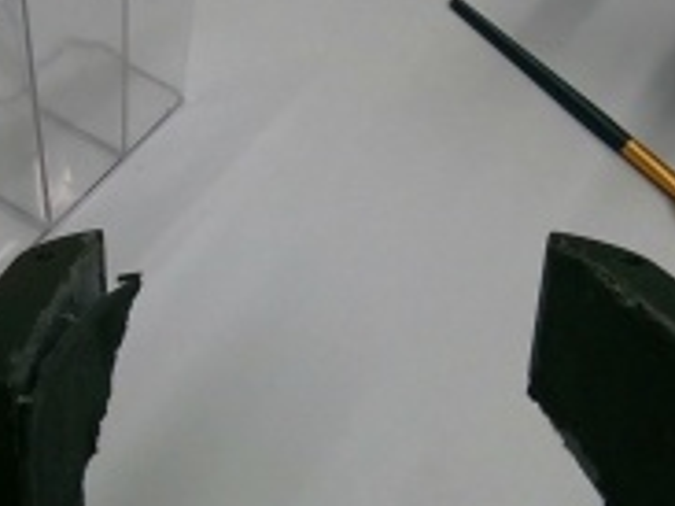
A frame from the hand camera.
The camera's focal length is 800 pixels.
Can you tell how far the surface at <392, 249> is from the camera? In centimetres, please.
About 28.9 cm.
Camera-wise, the surface at <496, 186> or the surface at <643, 500>, which is closer?
The surface at <643, 500>.
Where along the depth axis is the surface at <322, 201>, counting from the camera? In centimetres, please.
About 29.5 cm.
What distance is the surface at <20, 330> from the camera at? In centimetres, please.
About 7.3 cm.
